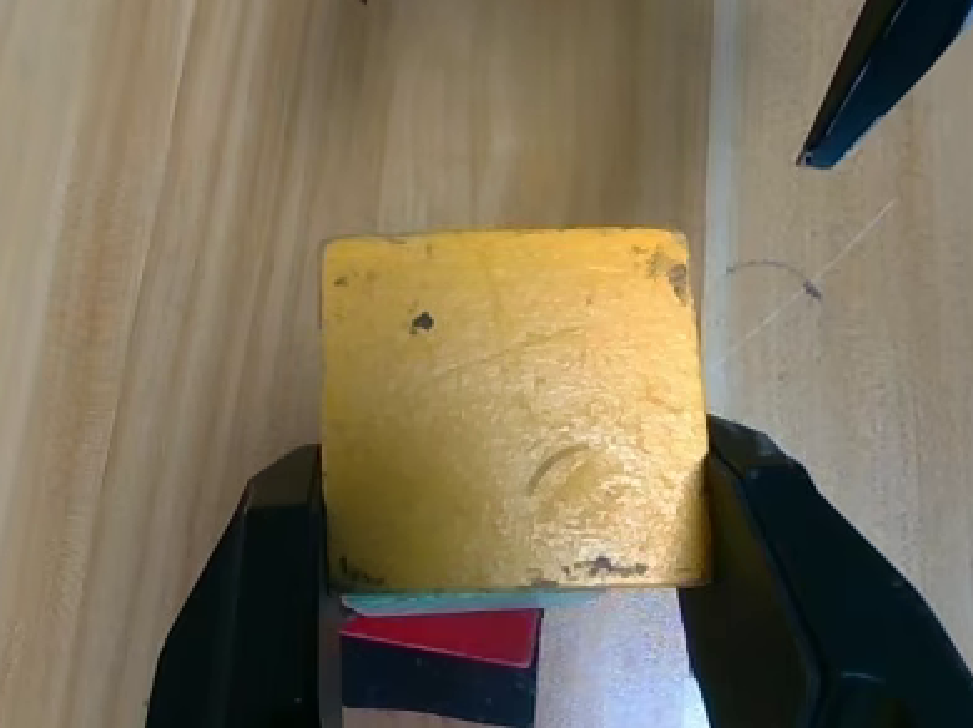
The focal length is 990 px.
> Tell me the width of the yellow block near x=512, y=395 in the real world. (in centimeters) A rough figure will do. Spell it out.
Four centimetres
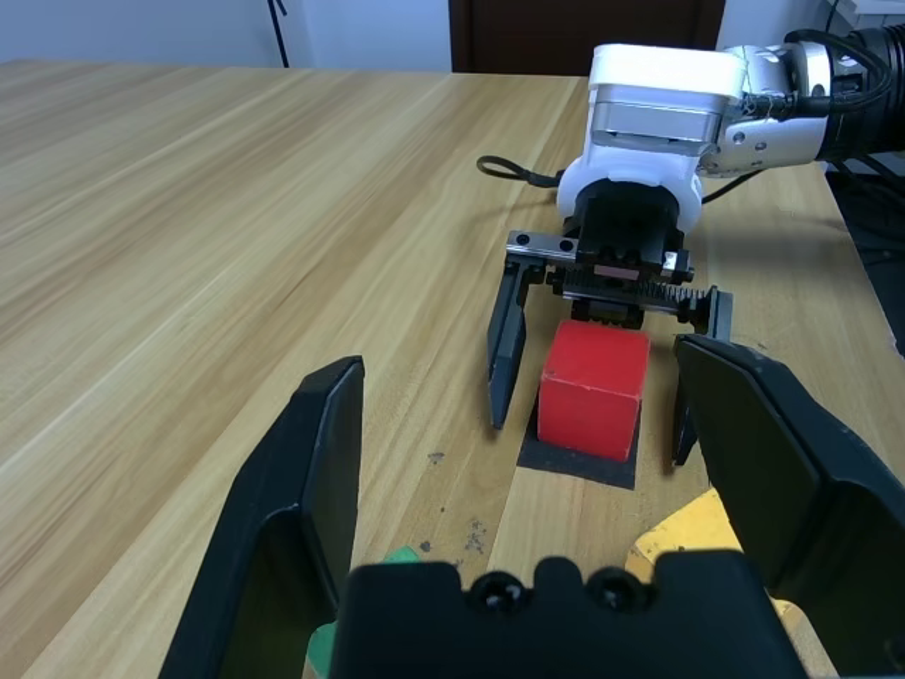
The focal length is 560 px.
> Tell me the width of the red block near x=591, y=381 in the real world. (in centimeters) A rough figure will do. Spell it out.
Four centimetres
